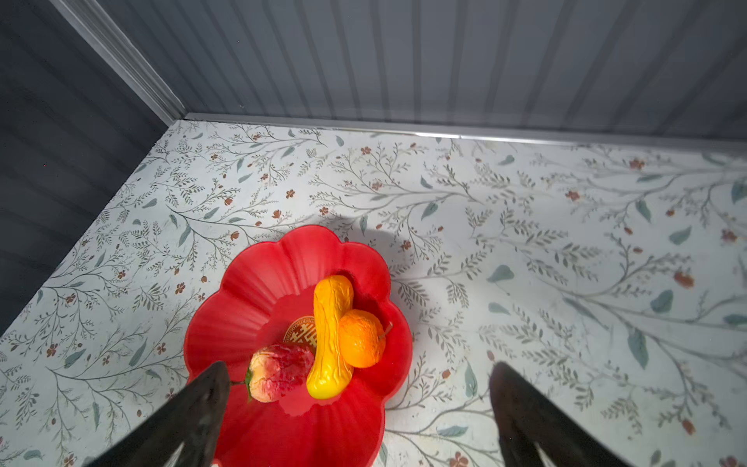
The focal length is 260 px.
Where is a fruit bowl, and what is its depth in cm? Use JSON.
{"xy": [294, 432], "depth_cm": 26.8}
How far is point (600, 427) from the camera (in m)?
0.23
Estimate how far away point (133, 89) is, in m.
0.58
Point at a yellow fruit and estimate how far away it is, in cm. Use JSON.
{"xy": [330, 375], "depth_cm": 25.7}
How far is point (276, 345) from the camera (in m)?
0.29
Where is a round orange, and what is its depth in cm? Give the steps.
Position in the image: (362, 337)
Edge pixels: (338, 338), (385, 338)
Apparent size = 385 − 338 = 47 px
Physical size ≈ 4.6 cm
Distance from the camera = focal length × physical size / apparent size = 260 × 4.6 / 47 = 25.4 cm
